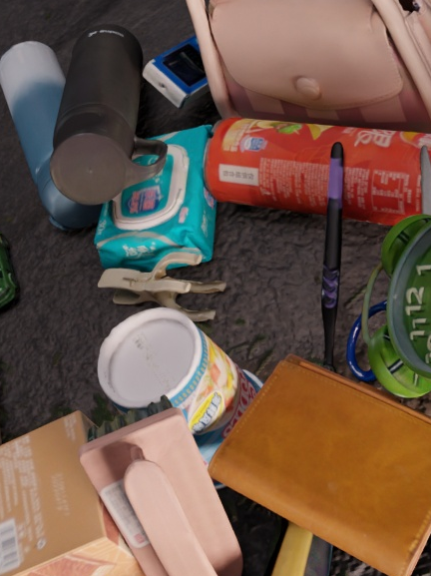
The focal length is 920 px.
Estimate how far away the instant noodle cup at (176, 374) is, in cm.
60.6
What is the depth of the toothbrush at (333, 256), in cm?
62.4
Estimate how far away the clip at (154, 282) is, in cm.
70.0
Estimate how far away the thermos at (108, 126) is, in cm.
77.7
